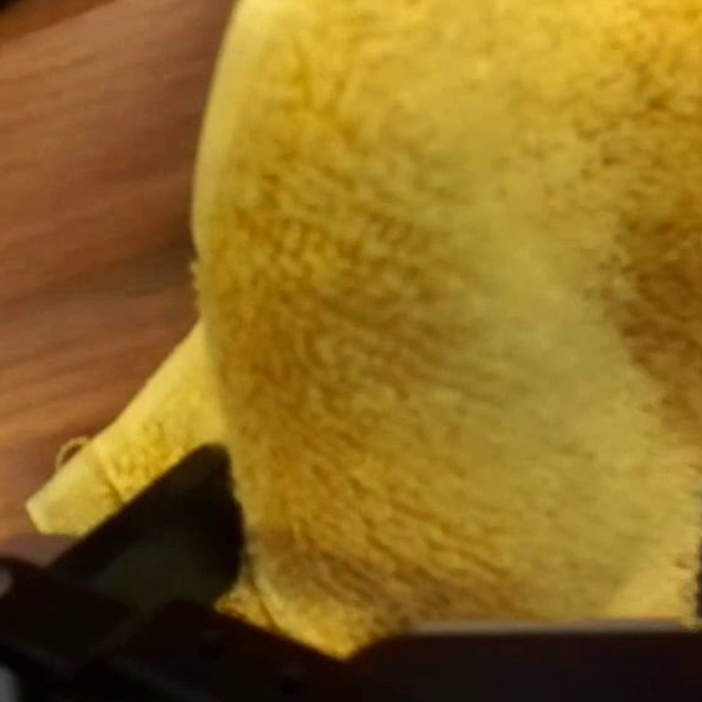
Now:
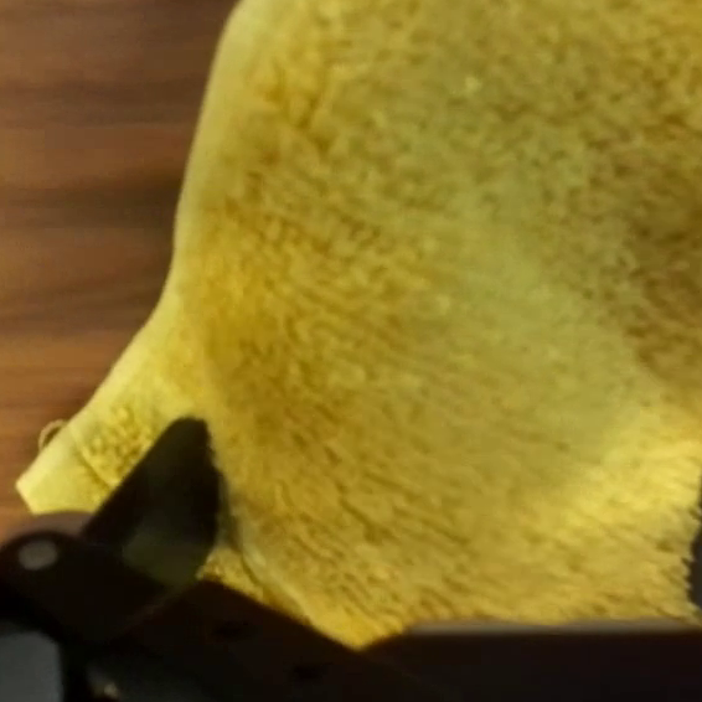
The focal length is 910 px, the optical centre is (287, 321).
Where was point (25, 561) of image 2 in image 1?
on the gripper
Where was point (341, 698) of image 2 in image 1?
on the gripper
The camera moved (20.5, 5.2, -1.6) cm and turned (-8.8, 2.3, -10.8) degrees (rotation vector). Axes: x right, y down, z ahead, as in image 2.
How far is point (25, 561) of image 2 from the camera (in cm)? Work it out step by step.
Match in image 1: it moves with the camera, so can't triangulate
Depth ≈ 10.5 cm
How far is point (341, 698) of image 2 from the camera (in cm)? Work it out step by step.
Match in image 1: it moves with the camera, so can't triangulate
Depth ≈ 7.7 cm
